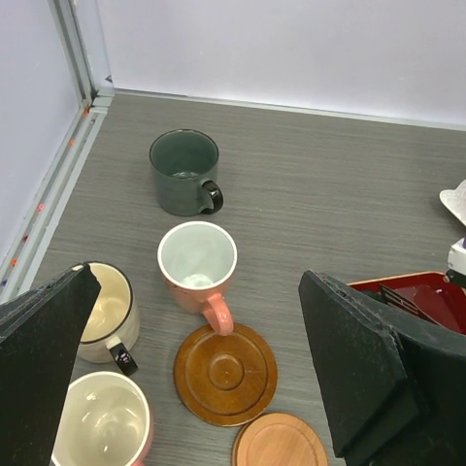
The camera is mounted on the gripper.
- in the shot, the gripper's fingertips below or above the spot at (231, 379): above
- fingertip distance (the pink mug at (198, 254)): 29.7 centimeters
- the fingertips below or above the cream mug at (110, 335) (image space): above
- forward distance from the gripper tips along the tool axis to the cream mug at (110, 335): 7.5 centimeters
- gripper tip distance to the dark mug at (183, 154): 41.0 centimeters
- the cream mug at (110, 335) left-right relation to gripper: left
